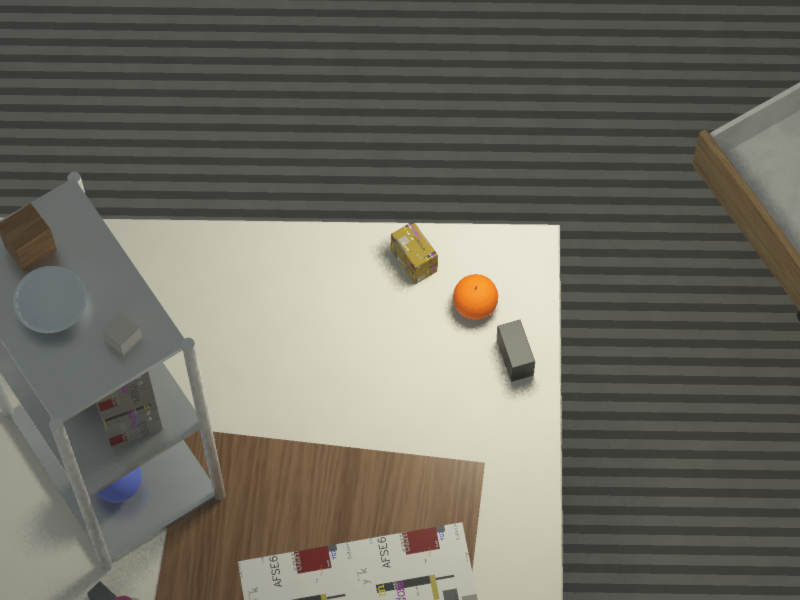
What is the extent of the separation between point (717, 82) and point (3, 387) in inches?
71.31

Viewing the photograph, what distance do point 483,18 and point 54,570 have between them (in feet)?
5.760

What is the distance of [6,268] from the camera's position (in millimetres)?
2944

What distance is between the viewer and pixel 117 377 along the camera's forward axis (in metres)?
2.889

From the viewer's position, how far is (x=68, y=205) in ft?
9.762

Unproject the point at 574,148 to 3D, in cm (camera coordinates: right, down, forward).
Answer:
(31.5, -27.3, 463.0)

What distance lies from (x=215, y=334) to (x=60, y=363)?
0.591 metres

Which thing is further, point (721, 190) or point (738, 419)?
point (738, 419)

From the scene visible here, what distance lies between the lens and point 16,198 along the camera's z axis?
15.077ft

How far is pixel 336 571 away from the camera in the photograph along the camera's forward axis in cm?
333.4

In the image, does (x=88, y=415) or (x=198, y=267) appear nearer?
(x=88, y=415)

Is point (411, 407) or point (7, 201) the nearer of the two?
point (411, 407)

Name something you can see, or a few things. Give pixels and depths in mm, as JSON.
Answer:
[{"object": "box", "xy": [414, 252], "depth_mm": 3457}, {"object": "bowl", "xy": [49, 299], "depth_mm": 2923}]

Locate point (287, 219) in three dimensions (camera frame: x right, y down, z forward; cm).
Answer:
(-20.0, -14.3, 457.6)

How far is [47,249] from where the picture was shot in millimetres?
2935

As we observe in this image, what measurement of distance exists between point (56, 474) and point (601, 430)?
4.278 feet

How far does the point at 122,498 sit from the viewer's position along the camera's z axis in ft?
10.915

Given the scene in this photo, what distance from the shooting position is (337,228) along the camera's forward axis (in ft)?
11.594
